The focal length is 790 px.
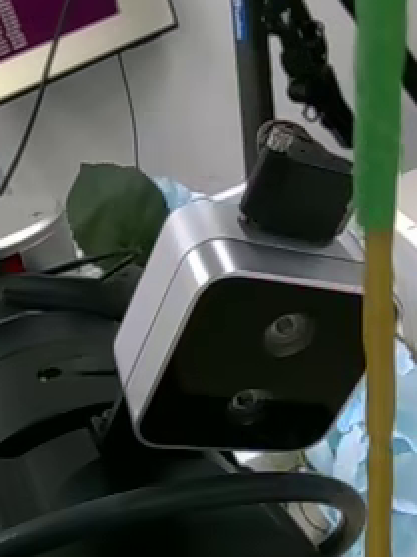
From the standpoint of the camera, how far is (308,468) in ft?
1.486

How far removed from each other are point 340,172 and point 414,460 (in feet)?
1.120

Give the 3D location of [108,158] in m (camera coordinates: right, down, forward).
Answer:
(-0.277, -0.334, 2.194)

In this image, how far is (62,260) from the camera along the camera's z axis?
0.928ft

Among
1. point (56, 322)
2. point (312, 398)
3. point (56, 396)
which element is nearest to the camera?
point (312, 398)

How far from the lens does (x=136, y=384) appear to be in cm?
13.8

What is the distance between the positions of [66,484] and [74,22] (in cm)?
185.1

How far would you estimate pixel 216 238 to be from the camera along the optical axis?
0.127 metres

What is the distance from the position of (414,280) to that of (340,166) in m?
0.431

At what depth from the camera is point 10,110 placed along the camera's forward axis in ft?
6.729

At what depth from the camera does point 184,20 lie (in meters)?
2.082

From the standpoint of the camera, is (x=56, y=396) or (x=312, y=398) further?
(x=56, y=396)

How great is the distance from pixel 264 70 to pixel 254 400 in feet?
3.178

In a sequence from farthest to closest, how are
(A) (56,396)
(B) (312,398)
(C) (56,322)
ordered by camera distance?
(C) (56,322), (A) (56,396), (B) (312,398)

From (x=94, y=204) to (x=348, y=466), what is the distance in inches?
11.94

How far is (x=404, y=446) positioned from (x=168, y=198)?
29.2 centimetres

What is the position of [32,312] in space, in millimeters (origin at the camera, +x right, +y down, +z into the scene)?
(-55, 11, 249)

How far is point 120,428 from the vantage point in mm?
165

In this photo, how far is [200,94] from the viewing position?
217.8 centimetres

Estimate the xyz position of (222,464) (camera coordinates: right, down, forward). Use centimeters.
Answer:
(0.3, 4.3, 18.1)

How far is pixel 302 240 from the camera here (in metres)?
0.136

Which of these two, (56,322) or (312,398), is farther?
(56,322)
